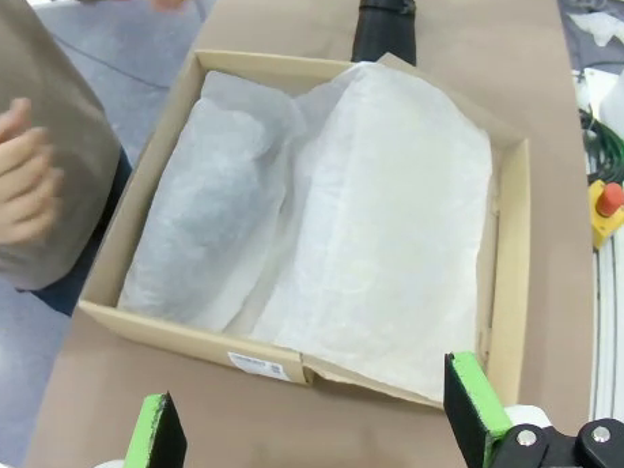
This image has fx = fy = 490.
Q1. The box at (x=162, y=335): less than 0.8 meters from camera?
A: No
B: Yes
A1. B

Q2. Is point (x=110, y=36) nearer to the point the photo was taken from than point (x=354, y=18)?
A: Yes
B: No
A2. B

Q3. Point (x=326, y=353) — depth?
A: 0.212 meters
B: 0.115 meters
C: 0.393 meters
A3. C

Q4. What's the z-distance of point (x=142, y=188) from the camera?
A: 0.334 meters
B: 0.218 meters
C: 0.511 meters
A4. C

